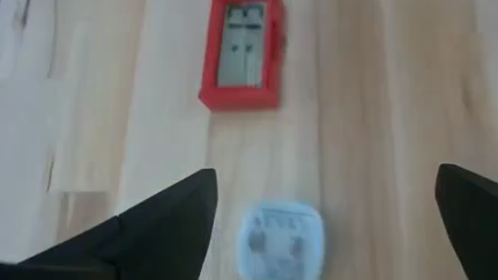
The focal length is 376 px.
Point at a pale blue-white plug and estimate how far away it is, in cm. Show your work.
Location: (280, 243)
Edges: (237, 247), (323, 247)
Size in pixels = 323 − 237 = 86 px
Real size ≈ 3.0 cm
Distance from the camera = focal length × real size ÷ size in pixels = 376 × 3.0 ÷ 86 = 13.1 cm
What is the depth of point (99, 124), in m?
0.19
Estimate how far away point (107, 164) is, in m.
0.18
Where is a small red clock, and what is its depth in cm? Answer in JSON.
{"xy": [242, 44], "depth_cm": 18.2}
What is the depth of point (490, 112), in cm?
16.5
